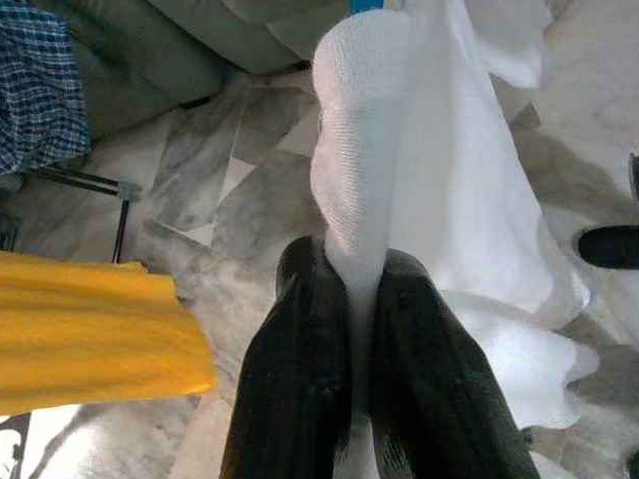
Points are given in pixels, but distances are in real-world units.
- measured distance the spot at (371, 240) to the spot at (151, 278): 95.2 centimetres.
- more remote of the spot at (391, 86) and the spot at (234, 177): The spot at (234, 177).
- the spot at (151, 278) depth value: 93.6 centimetres.
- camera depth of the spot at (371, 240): 7.1 centimetres.
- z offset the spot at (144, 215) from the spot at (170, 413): 23.6 centimetres.
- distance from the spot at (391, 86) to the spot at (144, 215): 130.7 centimetres.
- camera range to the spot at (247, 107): 116.1 centimetres.
